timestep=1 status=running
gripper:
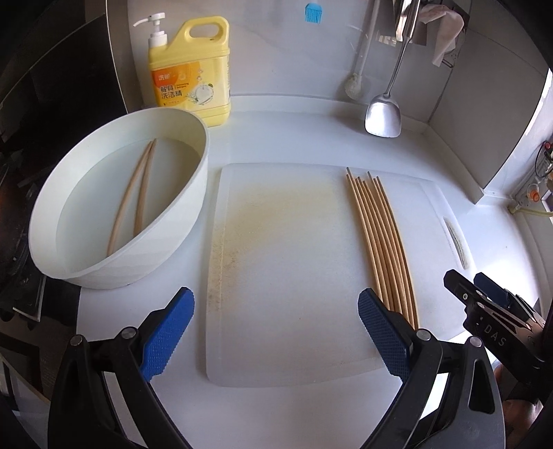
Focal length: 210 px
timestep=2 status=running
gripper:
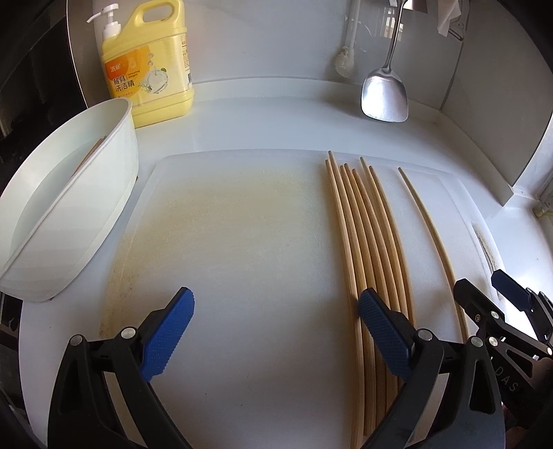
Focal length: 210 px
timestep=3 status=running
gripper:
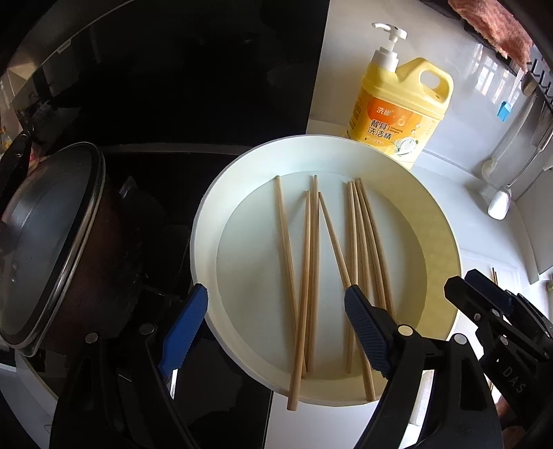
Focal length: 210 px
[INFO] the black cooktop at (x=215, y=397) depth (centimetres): 16
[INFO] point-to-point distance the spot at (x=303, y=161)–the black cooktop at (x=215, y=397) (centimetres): 31
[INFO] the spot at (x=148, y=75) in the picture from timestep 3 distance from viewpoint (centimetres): 21
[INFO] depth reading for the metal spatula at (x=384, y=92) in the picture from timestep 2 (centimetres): 26
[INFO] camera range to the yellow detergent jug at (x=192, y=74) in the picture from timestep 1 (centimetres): 25
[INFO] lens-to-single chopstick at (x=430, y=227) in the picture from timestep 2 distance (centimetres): 16
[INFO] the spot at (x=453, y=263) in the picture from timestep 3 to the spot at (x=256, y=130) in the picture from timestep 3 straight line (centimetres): 33
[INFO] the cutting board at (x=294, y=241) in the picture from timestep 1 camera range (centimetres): 23
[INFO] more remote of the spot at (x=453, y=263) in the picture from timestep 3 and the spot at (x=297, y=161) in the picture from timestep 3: spot at (x=297, y=161) in the picture from timestep 3
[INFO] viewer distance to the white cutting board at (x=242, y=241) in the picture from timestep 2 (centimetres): 14
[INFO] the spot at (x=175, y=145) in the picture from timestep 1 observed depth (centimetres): 29
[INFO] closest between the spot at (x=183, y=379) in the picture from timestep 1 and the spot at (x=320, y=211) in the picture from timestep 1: spot at (x=183, y=379) in the picture from timestep 1
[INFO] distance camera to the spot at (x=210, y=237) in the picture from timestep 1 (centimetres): 23
